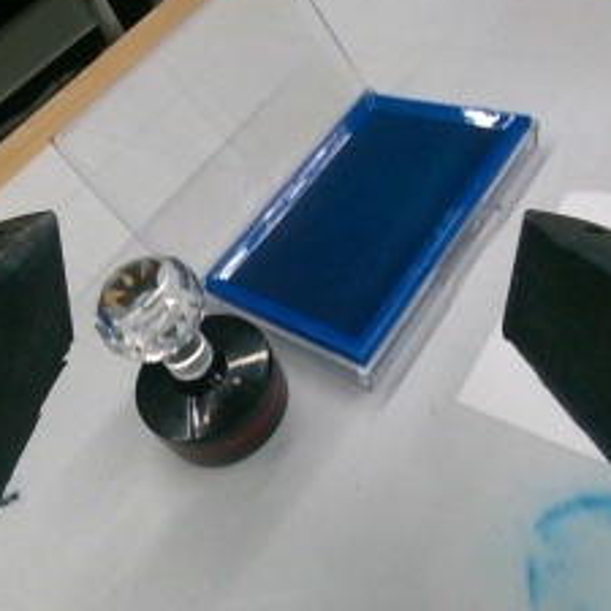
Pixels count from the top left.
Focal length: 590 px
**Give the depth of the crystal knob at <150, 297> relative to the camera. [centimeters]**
Roughly 16.7 cm from the viewpoint.

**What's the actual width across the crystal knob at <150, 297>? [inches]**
It measures about 1.2 in.

